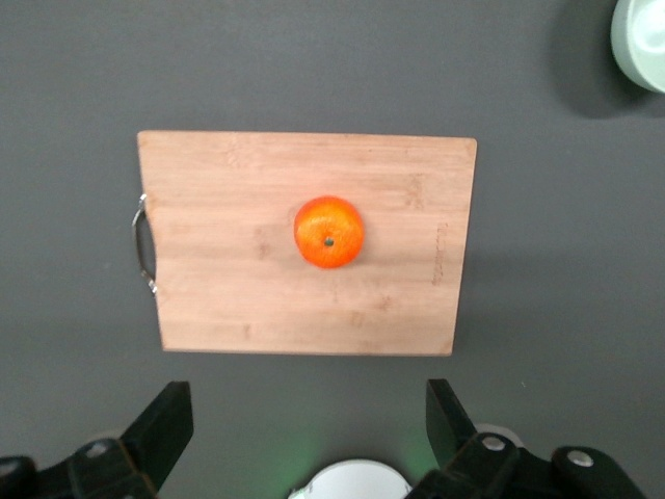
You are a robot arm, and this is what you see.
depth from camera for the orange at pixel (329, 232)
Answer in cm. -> around 36.4 centimeters
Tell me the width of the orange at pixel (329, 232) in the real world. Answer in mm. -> around 64 millimeters
